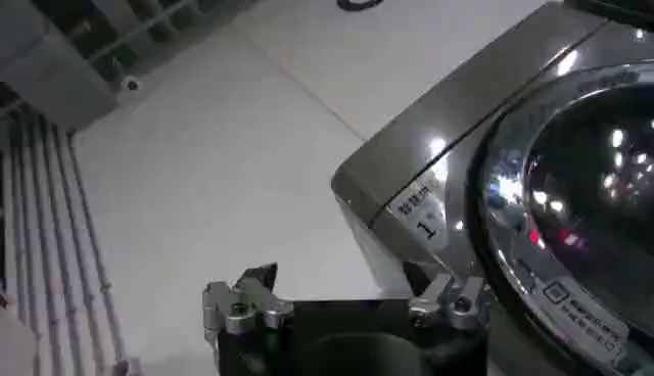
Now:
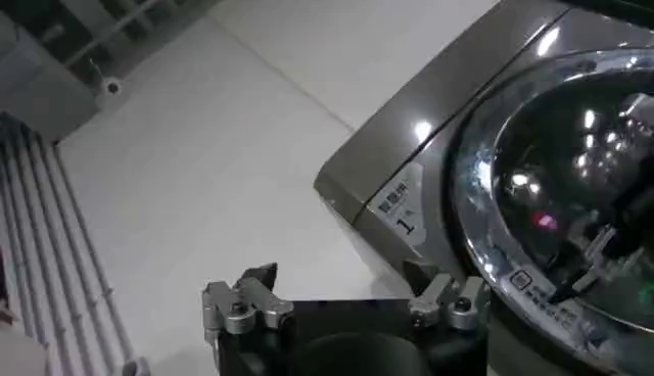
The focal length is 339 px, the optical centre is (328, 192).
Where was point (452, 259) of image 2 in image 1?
[476, 266]
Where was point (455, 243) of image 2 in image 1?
[480, 251]
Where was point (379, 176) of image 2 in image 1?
[401, 177]
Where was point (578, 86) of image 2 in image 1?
[617, 97]
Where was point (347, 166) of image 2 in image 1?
[368, 166]
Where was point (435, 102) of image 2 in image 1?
[463, 107]
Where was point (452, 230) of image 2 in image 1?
[478, 238]
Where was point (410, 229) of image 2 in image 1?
[431, 233]
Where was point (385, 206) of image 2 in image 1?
[406, 209]
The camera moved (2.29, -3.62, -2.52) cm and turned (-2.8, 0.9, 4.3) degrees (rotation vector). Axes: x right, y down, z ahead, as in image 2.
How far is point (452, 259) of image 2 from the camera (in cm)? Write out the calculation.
Match in image 1: (476, 266)
Lens distortion: small
With the camera's turn undone = (476, 266) rotated by (2.8, -0.9, -4.3) degrees = (473, 238)
Shift in x = 473 - 452 = 21 px
Pixels from centre = 473 - 328 = 145 px
Depth = (focal length · move right - pixels from centre · move ahead) / shift = (339 · 2.29 - 145 · (-2.52)) / 21 = (776.31 - (-365.4)) / 21 = 1141.71 / 21 = 54.4 cm
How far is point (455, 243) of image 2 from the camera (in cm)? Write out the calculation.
Match in image 1: (480, 251)
Lens distortion: small
With the camera's turn undone = (480, 251) rotated by (2.8, -0.9, -4.3) degrees = (476, 223)
Shift in x = 476 - 455 = 21 px
Pixels from centre = 476 - 328 = 148 px
Depth = (focal length · move right - pixels from centre · move ahead) / shift = (339 · 2.29 - 148 · (-2.52)) / 21 = (776.31 - (-372.96)) / 21 = 1149.27 / 21 = 54.7 cm
